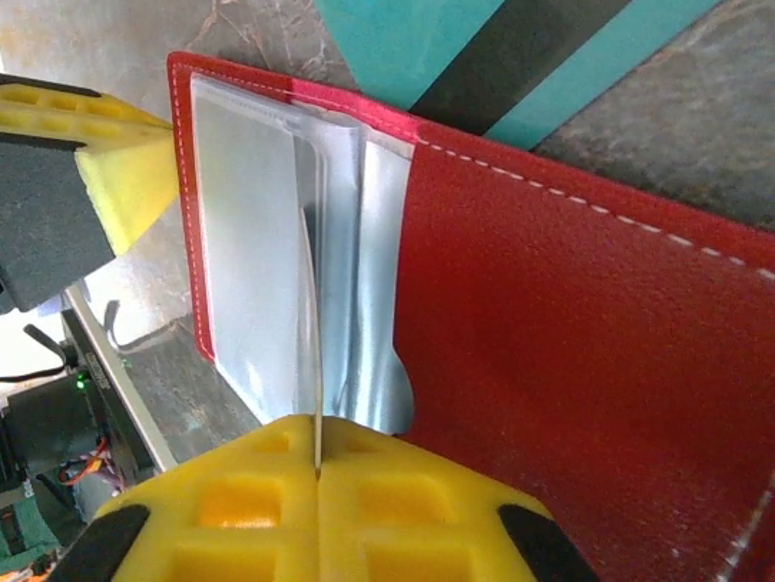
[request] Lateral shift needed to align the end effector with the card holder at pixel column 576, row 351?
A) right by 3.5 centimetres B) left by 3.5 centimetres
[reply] A) right by 3.5 centimetres
